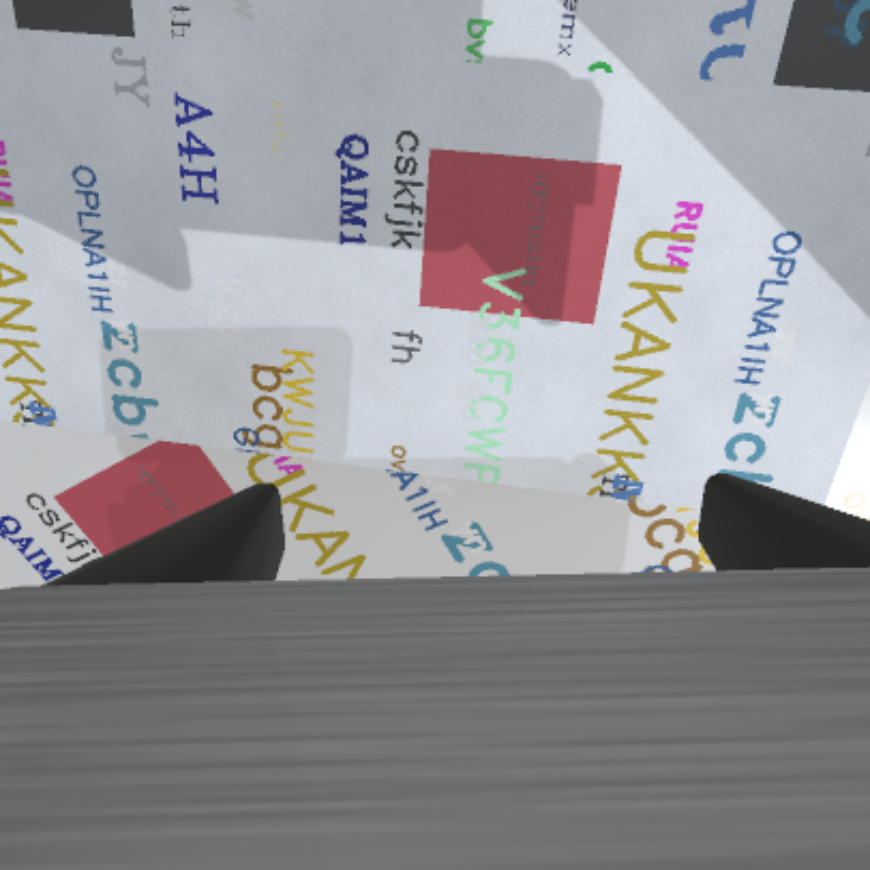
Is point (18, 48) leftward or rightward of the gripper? left
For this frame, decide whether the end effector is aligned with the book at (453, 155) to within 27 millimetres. no
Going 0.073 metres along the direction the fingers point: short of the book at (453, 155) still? no
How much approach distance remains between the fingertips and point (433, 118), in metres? about 0.047 metres
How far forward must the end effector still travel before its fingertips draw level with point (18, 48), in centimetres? about 5.9 centimetres
